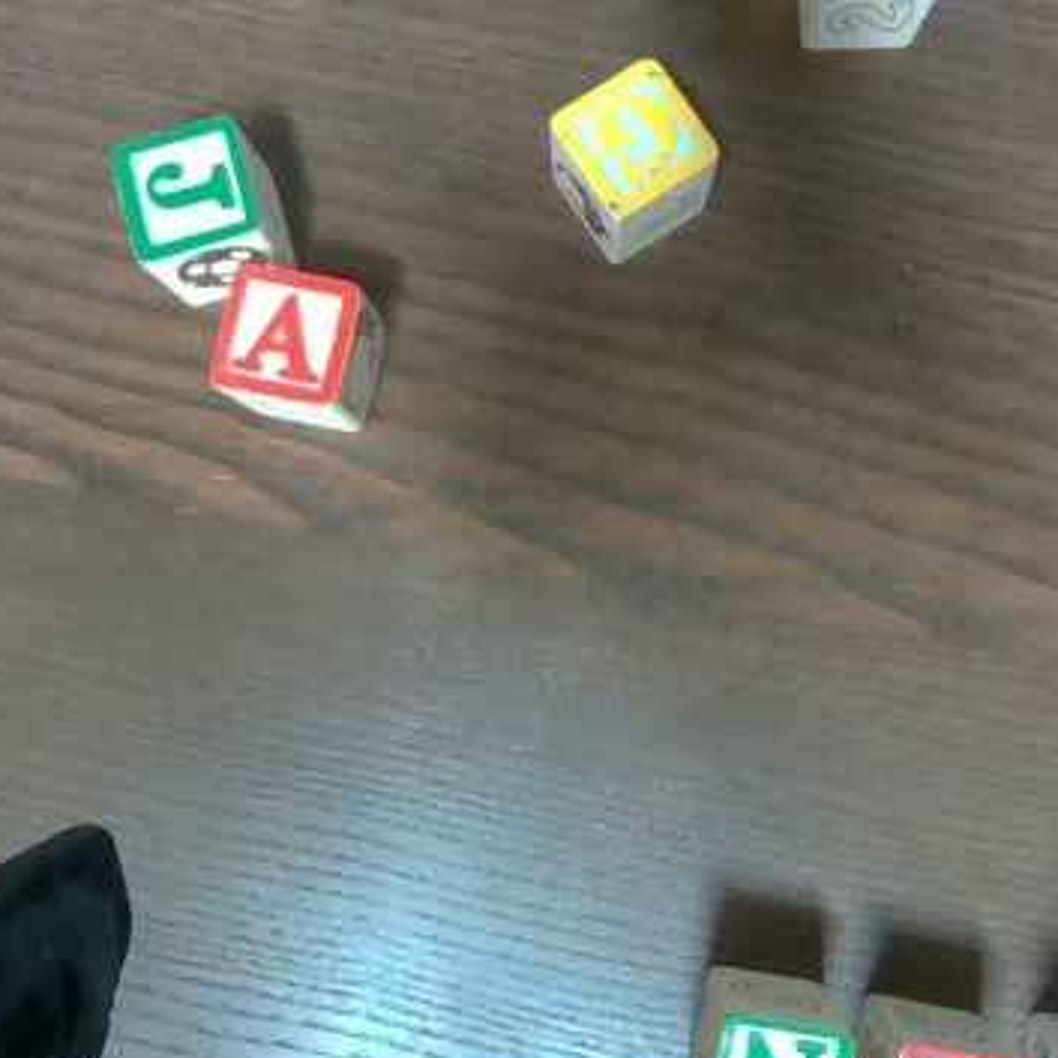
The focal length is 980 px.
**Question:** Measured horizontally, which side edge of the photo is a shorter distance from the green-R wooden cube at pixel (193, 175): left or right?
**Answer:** left

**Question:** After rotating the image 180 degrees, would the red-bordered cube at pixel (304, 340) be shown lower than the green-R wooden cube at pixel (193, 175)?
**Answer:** no

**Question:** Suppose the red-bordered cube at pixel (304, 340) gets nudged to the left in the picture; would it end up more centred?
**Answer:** no

